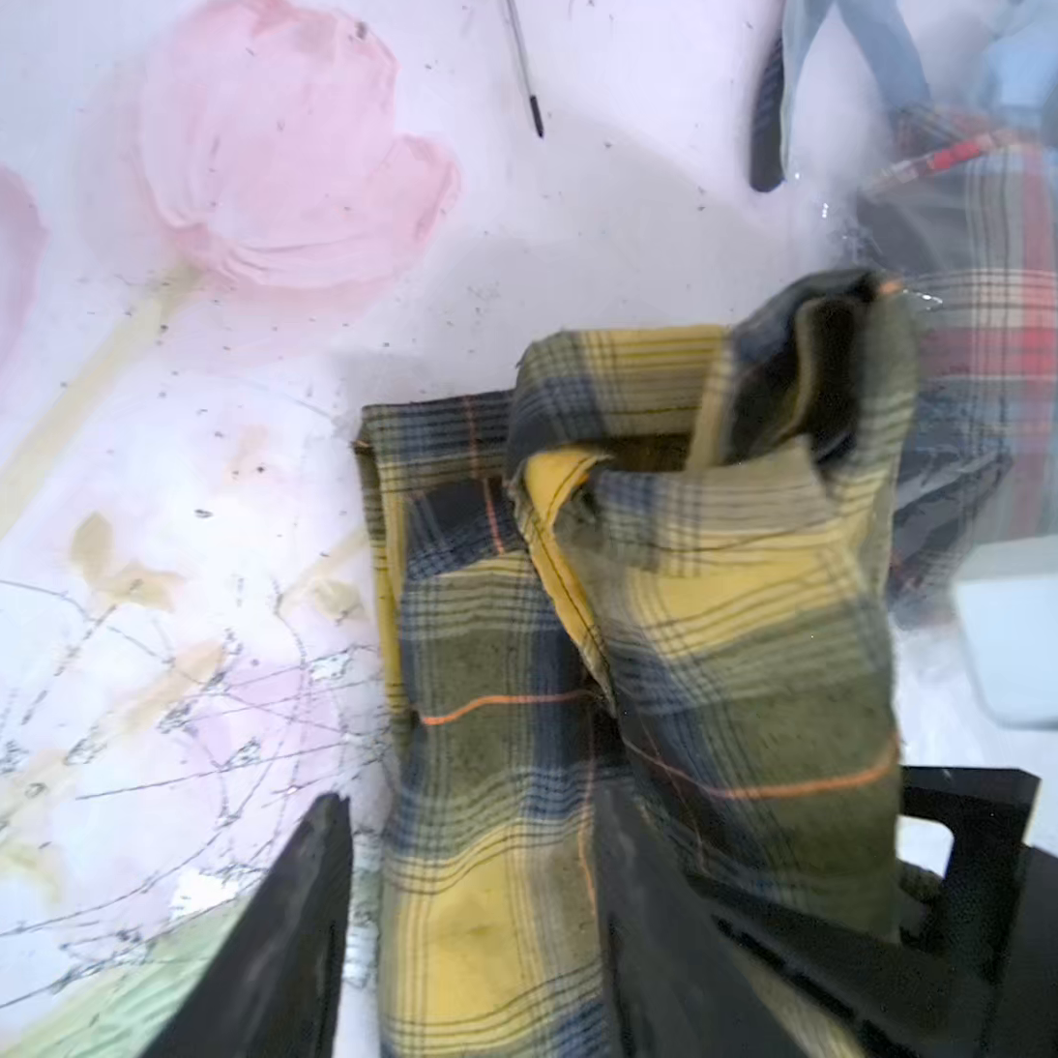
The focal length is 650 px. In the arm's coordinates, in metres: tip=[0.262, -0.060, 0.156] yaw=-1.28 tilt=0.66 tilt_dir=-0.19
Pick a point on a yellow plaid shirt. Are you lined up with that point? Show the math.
Yellow plaid shirt: at (642, 661)
Going straight down, the gripper lands at: (339, 660)
Offset right in the image ~ 0.055 m
Offset up in the image ~ 0.013 m
Image right, in the arm's axes = (cos(yaw), sin(yaw)) = (cos(-1.28), sin(-1.28)) = (0.287, -0.958)
Image up, in the arm's axes = (-sin(yaw), cos(yaw)) = (0.958, 0.287)
Move = offset right * image right + offset up * image up = 0.055 * (0.287, -0.958) + 0.013 * (0.958, 0.287) = (0.028, -0.049) m
Target = tip + move = (0.262, -0.060) + (0.028, -0.049) = (0.290, -0.109) m
Distance to move = sqrt(0.028**2 + (-0.049)**2) = 0.056 m
Lined up (within 0.02 m)? 0.056 >= 0.02, so no
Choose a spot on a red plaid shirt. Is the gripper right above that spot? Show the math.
Red plaid shirt: at (1045, 299)
Going straight down, the gripper lands at: (339, 660)
Offset right in the image ~ 0.288 m
Offset up in the image ~ 0.132 m
Image right, in the arm's axes = (cos(yaw), sin(yaw)) = (cos(-1.28), sin(-1.28)) = (0.287, -0.958)
Image up, in the arm's axes = (-sin(yaw), cos(yaw)) = (0.958, 0.287)
Move = offset right * image right + offset up * image up = 0.288 * (0.287, -0.958) + 0.132 * (0.958, 0.287) = (0.209, -0.238) m
Target = tip + move = (0.262, -0.060) + (0.209, -0.238) = (0.471, -0.298) m
Distance to move = sqrt(0.209**2 + (-0.238)**2) = 0.317 m
Lined up (within 0.02 m)? 0.317 >= 0.02, so no
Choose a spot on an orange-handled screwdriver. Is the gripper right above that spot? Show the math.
Orange-handled screwdriver: at (513, 9)
Going straight down, the gripper lands at: (339, 660)
Offset right in the image ~ 0.066 m
Offset up in the image ~ 0.241 m
Image right, in the arm's axes = (cos(yaw), sin(yaw)) = (cos(-1.28), sin(-1.28)) = (0.287, -0.958)
Image up, in the arm's axes = (-sin(yaw), cos(yaw)) = (0.958, 0.287)
Move = offset right * image right + offset up * image up = 0.066 * (0.287, -0.958) + 0.241 * (0.958, 0.287) = (0.250, 0.006) m
Target = tip + move = (0.262, -0.060) + (0.250, 0.006) = (0.512, -0.054) m
Distance to move = sqrt(0.250**2 + 0.006**2) = 0.250 m
Lined up (within 0.02 m)? 0.250 >= 0.02, so no
